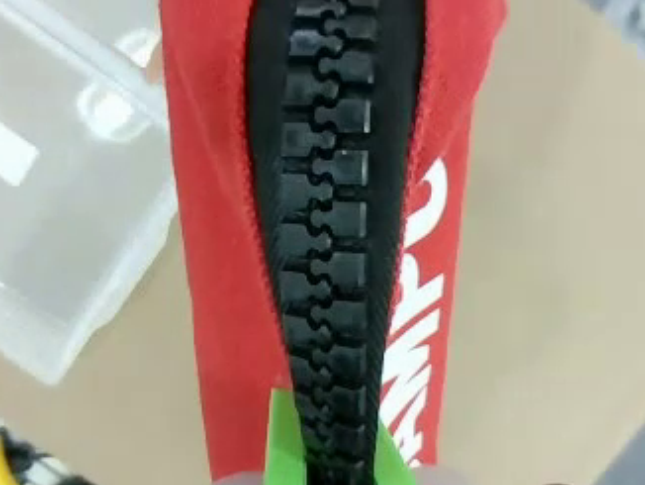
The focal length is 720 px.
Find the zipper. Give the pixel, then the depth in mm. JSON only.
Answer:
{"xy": [343, 240], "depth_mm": 100}

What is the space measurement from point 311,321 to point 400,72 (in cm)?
3.8

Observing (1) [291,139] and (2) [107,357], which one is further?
(2) [107,357]

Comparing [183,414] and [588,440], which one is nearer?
[183,414]

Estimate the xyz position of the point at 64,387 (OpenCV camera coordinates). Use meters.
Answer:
(-0.220, 0.124, 0.579)

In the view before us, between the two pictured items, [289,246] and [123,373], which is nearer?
[289,246]

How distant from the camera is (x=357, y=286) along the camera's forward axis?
0.102 m

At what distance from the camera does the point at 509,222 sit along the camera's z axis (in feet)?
1.947

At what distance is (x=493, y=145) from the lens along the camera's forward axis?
579 mm

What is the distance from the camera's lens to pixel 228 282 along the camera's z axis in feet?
0.494

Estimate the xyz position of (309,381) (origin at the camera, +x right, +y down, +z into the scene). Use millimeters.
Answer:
(-2, 21, 108)

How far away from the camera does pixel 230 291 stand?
0.498 ft

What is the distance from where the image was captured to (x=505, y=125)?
577 mm

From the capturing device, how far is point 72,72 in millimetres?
529

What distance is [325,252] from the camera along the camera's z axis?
101 millimetres

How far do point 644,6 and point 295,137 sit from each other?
1610mm

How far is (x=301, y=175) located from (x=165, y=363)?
0.515m

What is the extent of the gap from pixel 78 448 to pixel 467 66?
0.573m
